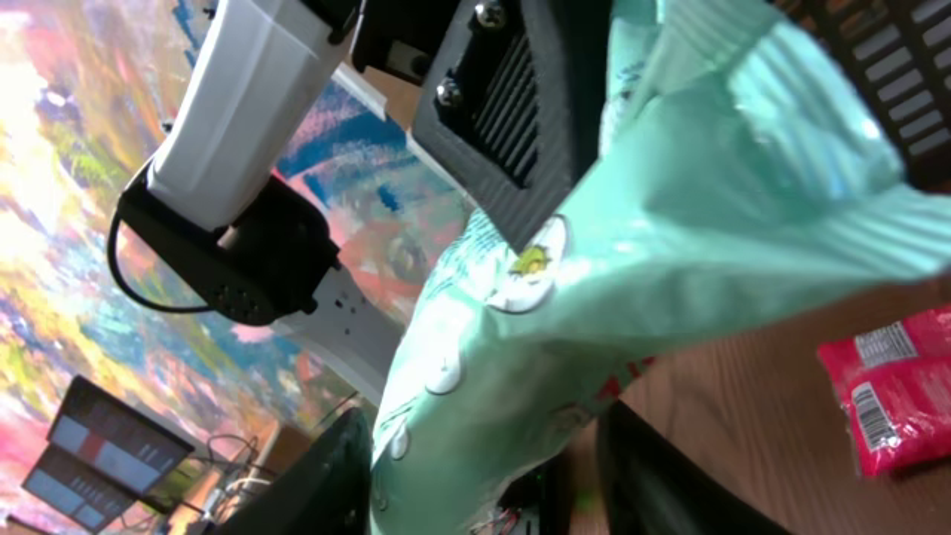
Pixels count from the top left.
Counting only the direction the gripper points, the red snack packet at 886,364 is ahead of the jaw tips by 0.203 m.
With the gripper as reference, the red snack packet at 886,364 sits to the right.
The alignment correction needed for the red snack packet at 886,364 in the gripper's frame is 0.287 m right and 0.129 m down.
